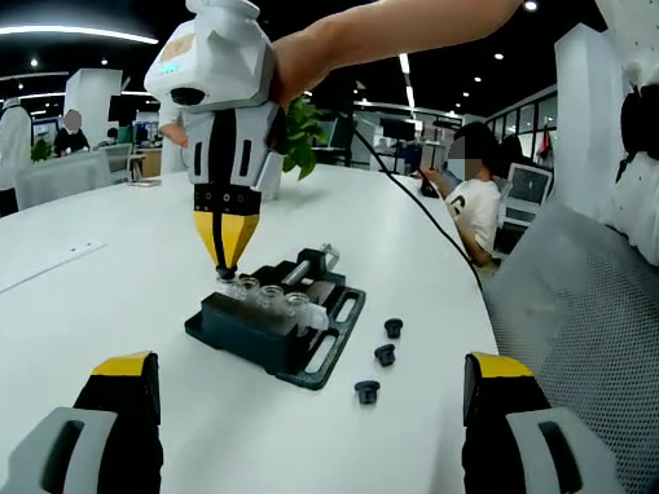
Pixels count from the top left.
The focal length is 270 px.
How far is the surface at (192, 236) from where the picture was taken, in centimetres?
45.3 centimetres from the camera.

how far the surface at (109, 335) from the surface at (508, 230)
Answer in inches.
~115.9 inches

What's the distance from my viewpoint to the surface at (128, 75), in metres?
Roughly 3.734 metres.

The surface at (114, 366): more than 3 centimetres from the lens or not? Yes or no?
Yes

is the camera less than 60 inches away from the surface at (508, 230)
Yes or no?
No

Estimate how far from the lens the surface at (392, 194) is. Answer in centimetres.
105.5 centimetres, roughly.

